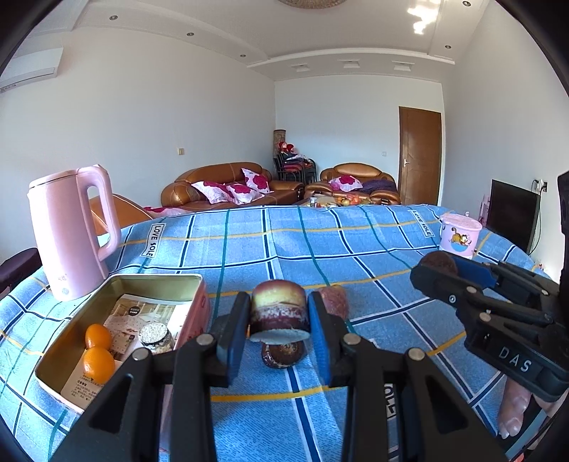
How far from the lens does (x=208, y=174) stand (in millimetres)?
2631

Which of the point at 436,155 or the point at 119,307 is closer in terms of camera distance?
the point at 119,307

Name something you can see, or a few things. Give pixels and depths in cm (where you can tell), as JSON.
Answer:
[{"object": "little round jar", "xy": [155, 336], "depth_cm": 17.0}, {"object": "reddish-purple fruit", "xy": [334, 300], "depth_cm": 20.5}, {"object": "open pink tin", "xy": [199, 302], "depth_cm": 21.4}, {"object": "pink electric kettle", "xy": [71, 234]}]

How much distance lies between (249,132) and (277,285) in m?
4.03

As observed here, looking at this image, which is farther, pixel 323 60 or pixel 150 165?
pixel 323 60

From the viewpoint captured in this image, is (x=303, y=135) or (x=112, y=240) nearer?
(x=112, y=240)

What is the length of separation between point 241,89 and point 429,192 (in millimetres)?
4046

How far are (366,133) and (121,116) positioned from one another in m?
4.02

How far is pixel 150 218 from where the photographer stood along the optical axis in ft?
3.34

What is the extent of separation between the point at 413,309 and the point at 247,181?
3.00 m

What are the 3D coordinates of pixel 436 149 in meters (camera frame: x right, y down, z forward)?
(3.079, -1.814, 3.116)

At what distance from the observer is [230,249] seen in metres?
0.39

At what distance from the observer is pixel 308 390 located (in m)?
0.15

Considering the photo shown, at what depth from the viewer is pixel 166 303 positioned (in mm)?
260

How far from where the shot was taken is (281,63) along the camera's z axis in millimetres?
2972

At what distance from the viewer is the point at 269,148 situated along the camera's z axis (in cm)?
417.9

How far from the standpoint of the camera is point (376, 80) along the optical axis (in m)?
3.09

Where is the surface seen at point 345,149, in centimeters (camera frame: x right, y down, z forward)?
(132.9, -184.3, 386.3)
